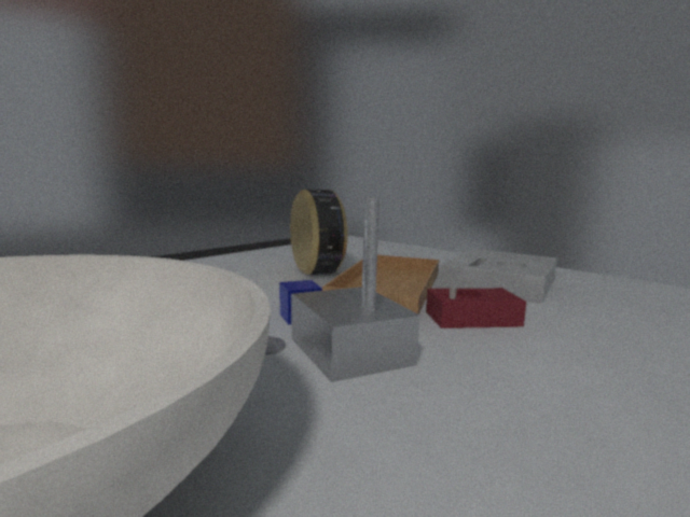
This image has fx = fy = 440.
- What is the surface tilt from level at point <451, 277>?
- Around 90°.
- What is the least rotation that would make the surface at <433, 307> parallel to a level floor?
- Around 90°.
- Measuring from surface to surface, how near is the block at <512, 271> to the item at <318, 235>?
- Around 0.09m.
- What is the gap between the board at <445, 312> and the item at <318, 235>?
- Around 0.11m.
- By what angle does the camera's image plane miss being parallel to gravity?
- Around 11°.
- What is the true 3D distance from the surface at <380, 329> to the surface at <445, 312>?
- Around 0.09m.
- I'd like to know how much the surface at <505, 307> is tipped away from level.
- Around 88°.
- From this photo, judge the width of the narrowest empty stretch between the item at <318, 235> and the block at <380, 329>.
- Around 0.12m.
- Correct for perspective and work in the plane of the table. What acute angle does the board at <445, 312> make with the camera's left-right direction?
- Around 7°.
